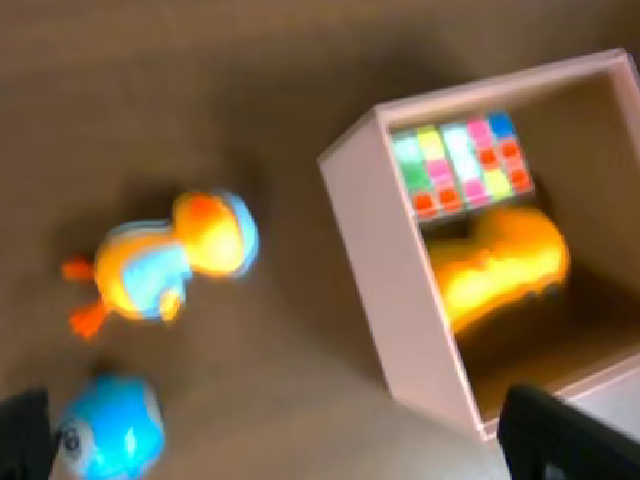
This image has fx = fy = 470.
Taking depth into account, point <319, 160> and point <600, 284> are 234 millimeters apart.
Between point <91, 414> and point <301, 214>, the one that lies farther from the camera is point <301, 214>.
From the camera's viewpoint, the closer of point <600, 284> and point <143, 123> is point <143, 123>.
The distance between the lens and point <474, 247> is 318 millimeters.
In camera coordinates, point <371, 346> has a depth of 351 millimeters.
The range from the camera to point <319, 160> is 356 millimeters.
